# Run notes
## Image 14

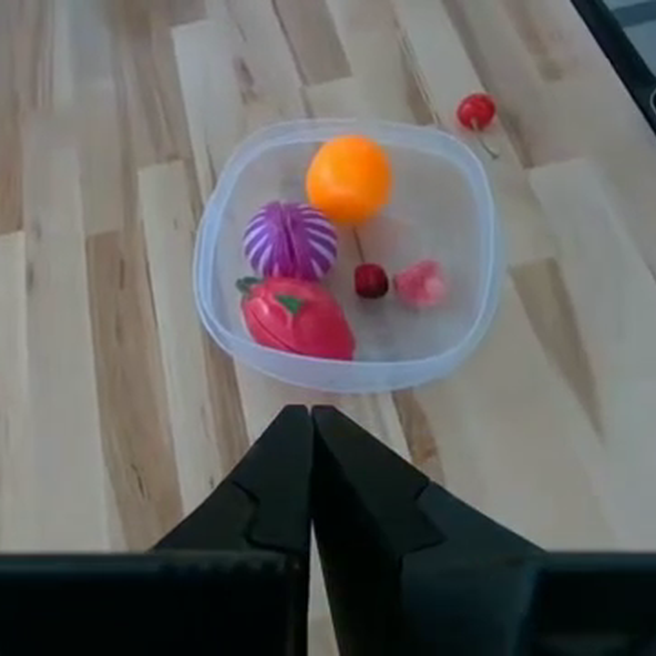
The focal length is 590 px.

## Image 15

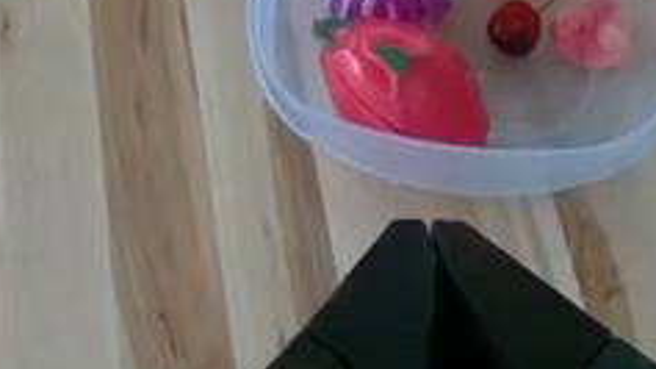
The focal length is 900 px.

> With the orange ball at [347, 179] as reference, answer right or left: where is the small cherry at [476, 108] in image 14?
right
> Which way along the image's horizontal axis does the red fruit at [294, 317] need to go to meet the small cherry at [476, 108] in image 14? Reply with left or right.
right
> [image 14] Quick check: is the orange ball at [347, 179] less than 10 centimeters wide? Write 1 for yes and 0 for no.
1
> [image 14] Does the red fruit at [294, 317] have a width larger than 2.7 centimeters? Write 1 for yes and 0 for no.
1
